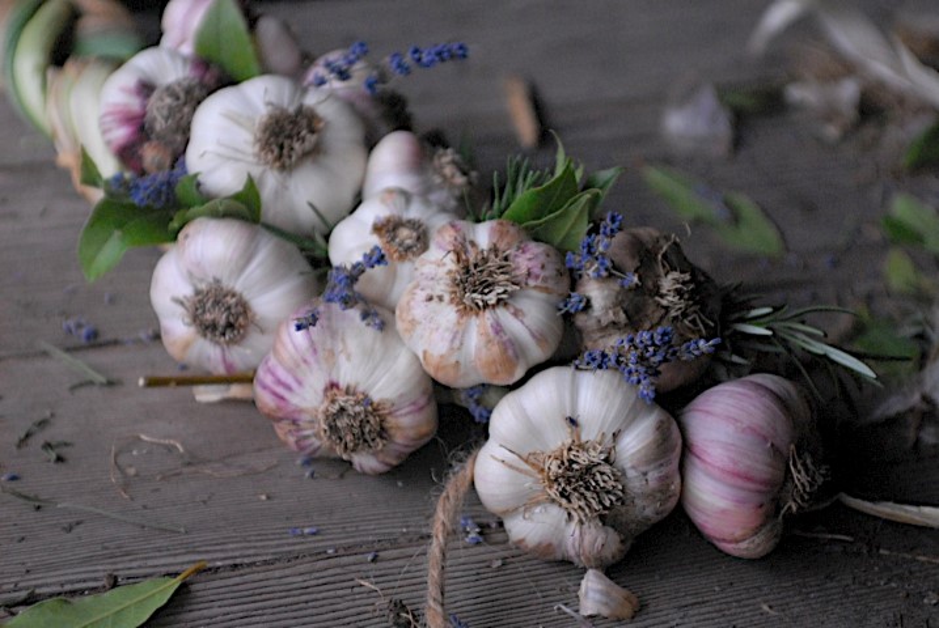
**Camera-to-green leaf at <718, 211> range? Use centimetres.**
The green leaf at <718, 211> sits about 52.2 cm away.

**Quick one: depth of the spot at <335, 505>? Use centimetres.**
42.0 cm, roughly.

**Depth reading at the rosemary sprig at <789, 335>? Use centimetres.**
The depth is 41.7 cm.

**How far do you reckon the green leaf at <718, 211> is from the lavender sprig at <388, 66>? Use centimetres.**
They're about 14.0 cm apart.

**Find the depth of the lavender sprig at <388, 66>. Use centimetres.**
45.0 cm from the camera.

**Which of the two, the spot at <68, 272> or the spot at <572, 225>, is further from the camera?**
The farther one is the spot at <68, 272>.

